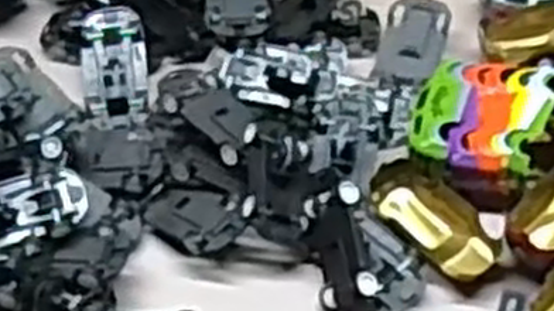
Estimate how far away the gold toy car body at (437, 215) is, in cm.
48.8
